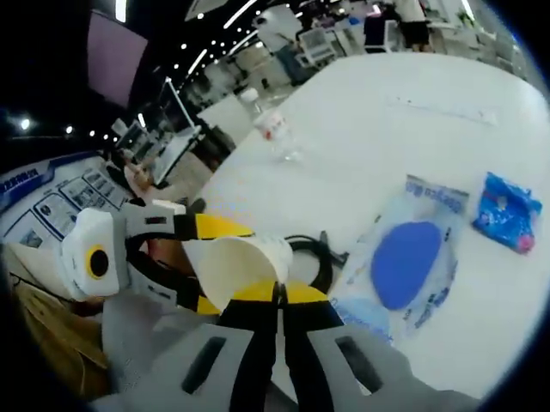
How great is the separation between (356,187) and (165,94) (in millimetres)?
750

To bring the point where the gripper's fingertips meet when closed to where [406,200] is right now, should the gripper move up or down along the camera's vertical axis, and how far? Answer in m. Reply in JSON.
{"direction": "up", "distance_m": 0.058}

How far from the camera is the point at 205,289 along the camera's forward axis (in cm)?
13.0

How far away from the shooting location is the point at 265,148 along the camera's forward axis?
498 mm

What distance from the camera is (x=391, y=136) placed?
280mm

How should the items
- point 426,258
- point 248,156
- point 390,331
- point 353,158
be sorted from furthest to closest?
point 248,156 → point 353,158 → point 426,258 → point 390,331

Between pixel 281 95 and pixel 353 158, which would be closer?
pixel 353 158

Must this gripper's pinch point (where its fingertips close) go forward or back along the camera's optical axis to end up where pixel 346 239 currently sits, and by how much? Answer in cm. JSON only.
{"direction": "forward", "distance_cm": 10.0}

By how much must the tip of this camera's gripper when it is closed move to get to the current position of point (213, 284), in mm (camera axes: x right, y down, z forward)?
(-64, 11, 3)

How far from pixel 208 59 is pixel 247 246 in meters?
5.44

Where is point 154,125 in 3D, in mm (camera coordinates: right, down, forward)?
(-2731, -1690, 3051)

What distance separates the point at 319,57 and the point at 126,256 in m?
2.99

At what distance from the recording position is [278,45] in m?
2.43

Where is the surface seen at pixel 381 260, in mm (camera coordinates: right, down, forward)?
(116, 66, 175)

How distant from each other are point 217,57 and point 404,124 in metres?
5.25

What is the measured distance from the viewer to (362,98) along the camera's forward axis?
405mm

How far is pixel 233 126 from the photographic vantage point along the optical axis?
1.87m

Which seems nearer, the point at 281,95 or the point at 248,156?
the point at 248,156

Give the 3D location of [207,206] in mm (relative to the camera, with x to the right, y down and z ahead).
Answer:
(-200, 11, 485)

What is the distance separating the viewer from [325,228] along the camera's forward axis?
0.26m

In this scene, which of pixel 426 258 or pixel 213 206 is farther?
pixel 213 206

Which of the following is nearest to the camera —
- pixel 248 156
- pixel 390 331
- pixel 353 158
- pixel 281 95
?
pixel 390 331

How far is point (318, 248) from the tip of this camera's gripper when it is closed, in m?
0.11

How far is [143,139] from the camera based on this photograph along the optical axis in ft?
10.16

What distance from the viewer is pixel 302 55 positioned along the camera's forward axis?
6.841ft

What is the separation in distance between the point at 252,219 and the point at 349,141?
25.1 centimetres

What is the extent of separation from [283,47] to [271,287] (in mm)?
3725
